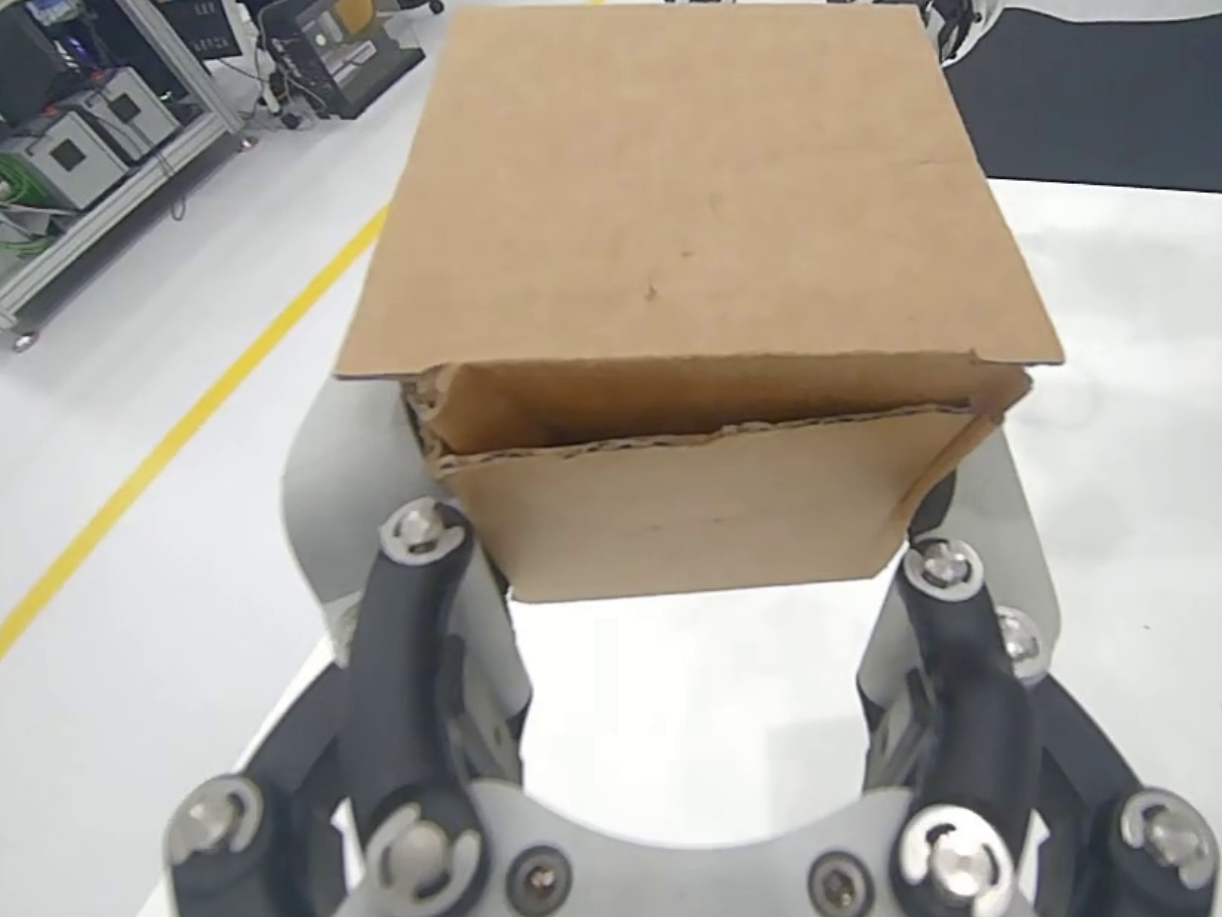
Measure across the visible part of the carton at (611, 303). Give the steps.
True size: about 8.3 cm
Endpoints: (358, 307), (1041, 297)
Size in pixels = sqrt((1041 - 358)^2 + (307 - 297)^2) = 683 px
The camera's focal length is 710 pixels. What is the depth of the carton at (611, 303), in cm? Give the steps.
Depth = focal length * true size / size in pixels = 710 * 8.3 / 683 = 8.6 cm
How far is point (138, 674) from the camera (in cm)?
139.5
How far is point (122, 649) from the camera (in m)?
1.447
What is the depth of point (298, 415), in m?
1.755
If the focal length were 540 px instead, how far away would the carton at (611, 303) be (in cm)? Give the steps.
Depth = focal length * true size / size in pixels = 540 * 8.3 / 683 = 6.6 cm
